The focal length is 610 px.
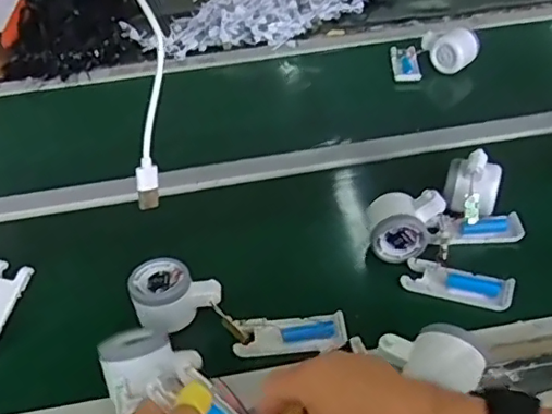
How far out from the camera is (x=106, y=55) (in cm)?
108.2

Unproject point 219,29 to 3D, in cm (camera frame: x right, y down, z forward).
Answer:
(-9.7, -29.5, 107.8)

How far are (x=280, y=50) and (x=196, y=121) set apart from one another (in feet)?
0.608

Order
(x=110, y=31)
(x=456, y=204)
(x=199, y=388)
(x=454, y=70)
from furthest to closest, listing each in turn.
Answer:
(x=110, y=31) > (x=454, y=70) > (x=456, y=204) > (x=199, y=388)

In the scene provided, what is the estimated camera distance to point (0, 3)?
1.176m

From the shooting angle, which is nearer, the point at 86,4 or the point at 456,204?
the point at 456,204

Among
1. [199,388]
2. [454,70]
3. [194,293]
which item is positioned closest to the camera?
[199,388]

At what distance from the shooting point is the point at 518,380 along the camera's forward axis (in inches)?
20.35

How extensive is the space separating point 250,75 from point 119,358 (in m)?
0.692

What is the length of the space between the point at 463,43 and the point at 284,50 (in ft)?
0.967

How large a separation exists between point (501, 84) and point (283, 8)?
71.0cm

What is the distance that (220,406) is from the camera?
40.0cm

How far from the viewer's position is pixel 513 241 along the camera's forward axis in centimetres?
65.6

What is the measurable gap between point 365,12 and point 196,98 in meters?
0.375

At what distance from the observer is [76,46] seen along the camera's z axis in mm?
1090

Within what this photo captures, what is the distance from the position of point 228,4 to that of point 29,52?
1.130ft

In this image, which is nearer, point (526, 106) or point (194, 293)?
point (194, 293)

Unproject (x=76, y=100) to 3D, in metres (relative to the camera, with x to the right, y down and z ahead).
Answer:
(-0.324, -0.168, 1.018)

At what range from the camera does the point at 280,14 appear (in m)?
1.099

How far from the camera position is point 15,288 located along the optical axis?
23.81 inches

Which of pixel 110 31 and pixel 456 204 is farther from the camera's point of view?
pixel 110 31

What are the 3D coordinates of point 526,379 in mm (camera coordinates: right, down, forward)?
(216, 150, 520)

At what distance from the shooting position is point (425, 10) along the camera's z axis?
1135 millimetres
